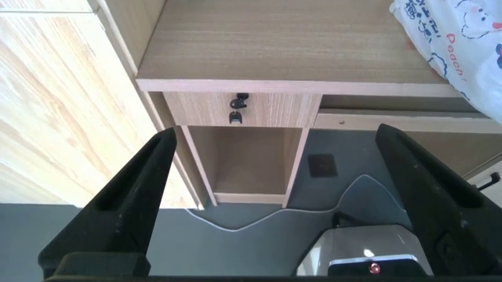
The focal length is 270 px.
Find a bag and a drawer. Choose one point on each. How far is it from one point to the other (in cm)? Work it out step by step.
Bag: pixel (452, 27), depth ≈ 38.6 cm
Drawer: pixel (276, 110), depth ≈ 53.4 cm
Offset across the image ≈ 26.4 cm
Depth offset = 53.4 − 38.6 = 14.8 cm
Distance = √(offset across the image² + depth offset²) = √(26.4² + 14.8²) = 30.3 cm
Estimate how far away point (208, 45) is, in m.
0.501
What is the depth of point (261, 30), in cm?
52.7
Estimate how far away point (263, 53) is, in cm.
48.8
